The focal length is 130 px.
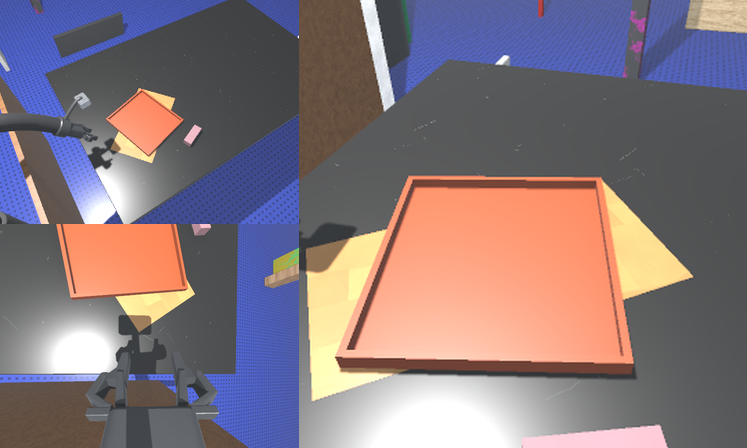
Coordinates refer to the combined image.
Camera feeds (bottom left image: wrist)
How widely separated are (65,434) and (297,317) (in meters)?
2.56

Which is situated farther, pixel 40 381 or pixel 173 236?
pixel 40 381

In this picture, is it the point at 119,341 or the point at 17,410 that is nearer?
the point at 119,341

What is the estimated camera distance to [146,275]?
0.32 m

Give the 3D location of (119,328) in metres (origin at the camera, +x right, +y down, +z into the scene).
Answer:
(-0.070, -0.016, 0.294)

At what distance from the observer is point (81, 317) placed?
270mm

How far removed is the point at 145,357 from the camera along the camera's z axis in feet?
1.02

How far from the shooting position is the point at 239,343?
129.6 centimetres

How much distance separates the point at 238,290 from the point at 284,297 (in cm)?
78.6

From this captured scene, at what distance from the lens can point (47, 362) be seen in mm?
248

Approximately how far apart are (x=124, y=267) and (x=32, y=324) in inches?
8.81

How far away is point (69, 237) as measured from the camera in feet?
0.88

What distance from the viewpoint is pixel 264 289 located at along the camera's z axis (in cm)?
146.7

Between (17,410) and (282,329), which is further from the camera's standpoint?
(282,329)

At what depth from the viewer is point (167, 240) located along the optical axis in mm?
343

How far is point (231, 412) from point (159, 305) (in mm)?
1421

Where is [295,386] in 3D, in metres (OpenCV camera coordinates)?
(1.785, 0.623, 1.552)
